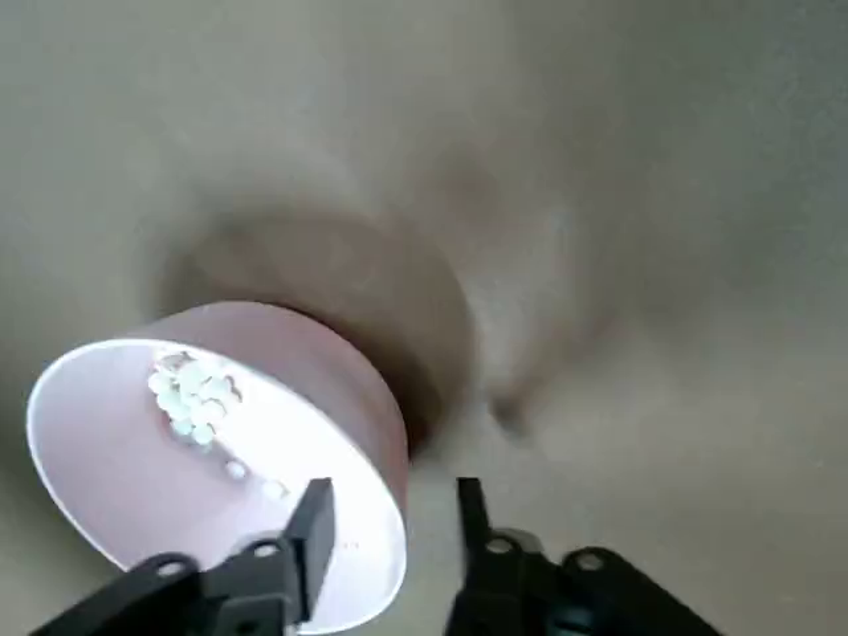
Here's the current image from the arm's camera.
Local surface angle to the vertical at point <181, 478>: 19 degrees
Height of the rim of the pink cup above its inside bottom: 1.7 inches
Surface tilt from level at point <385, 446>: 80 degrees
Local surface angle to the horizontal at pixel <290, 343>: 78 degrees
